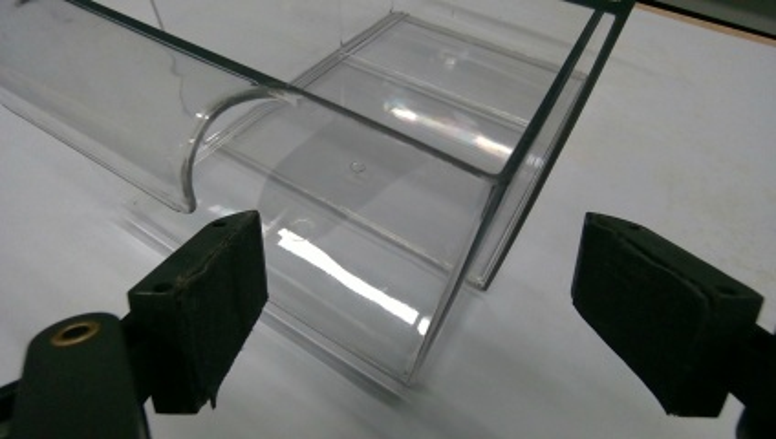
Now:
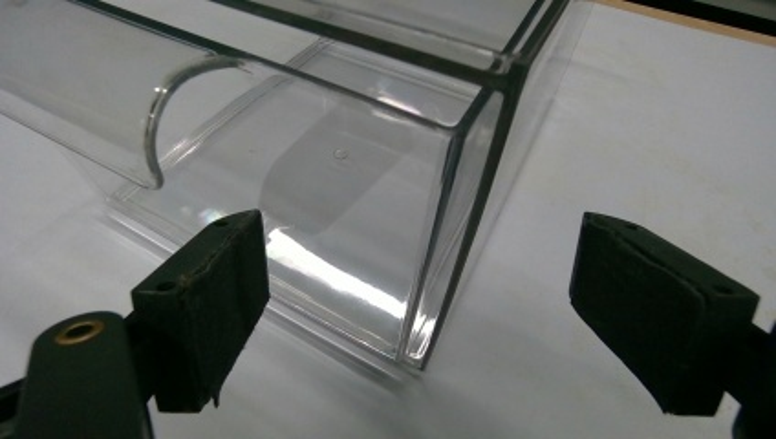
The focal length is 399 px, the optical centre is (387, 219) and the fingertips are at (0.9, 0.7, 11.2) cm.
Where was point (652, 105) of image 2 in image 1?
[680, 96]
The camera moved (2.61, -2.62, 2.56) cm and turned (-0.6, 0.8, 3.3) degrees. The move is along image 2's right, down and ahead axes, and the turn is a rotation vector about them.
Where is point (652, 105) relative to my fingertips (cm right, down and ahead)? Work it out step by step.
In image 1: (680, 96)
Lens distortion: small
With the camera's turn undone = (680, 96) rotated by (0.6, -0.8, -3.3) degrees = (665, 76)
Shift in y = 76 - 105 = -29 px
Pixels from centre = 76 - 219 = -143 px
Depth = (focal length × move down - pixels from centre × move ahead) / shift = (399 × (-2.62) - (-143) × 2.56) / (-29) = (-1045.38 - (-366.08)) / (-29) = -679.3 / (-29) = 23.4 cm
Right of the camera = (x - centre x) × depth / focal length = (652 - 387) × 23.4 / 399 = 15.5 cm
Down from the camera = (y - centre y) × depth / focal length = (105 - 219) × 23.4 / 399 = -6.7 cm
Offset = (right, down, depth) - fingertips = (15.5, -6.7, 23.4) - (0.9, 0.7, 11.2) = (14.6, -7.4, 12.2) cm
Is that point where the fingertips would close? no
